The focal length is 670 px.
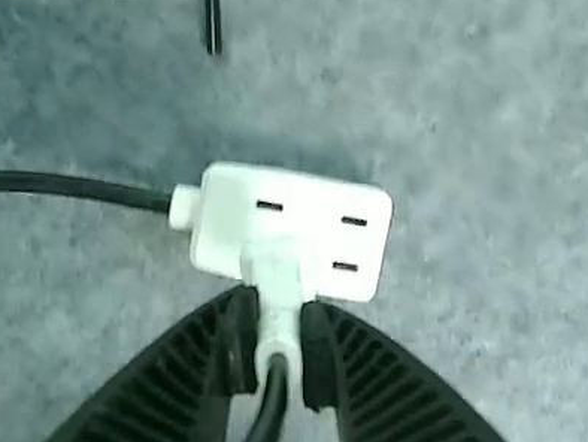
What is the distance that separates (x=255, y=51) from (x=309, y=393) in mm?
99

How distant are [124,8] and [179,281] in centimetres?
7.6

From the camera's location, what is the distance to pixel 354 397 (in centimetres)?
10.3

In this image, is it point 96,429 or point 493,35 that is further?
point 493,35

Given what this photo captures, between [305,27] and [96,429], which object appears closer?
[96,429]

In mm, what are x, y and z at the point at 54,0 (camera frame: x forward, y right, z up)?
(181, -63, 58)

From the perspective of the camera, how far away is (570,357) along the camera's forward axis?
19.1 centimetres

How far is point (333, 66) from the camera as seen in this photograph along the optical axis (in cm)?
18.0

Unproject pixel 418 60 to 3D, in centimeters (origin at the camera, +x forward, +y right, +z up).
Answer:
(17.8, 3.4, 4.3)

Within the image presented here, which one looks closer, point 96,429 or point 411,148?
point 96,429

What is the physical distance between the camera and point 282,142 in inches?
7.25

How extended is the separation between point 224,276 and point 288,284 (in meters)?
0.045

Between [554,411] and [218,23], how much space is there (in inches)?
5.69

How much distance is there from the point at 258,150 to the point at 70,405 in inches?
3.59

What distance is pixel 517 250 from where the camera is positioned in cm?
18.6

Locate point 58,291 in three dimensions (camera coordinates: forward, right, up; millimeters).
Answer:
(195, -65, -20)

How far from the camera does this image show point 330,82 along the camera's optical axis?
181 millimetres

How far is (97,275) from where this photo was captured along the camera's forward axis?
0.193 m

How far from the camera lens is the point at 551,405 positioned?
0.194 metres

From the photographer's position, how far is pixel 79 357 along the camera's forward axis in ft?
0.650

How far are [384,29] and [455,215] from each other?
0.180ft
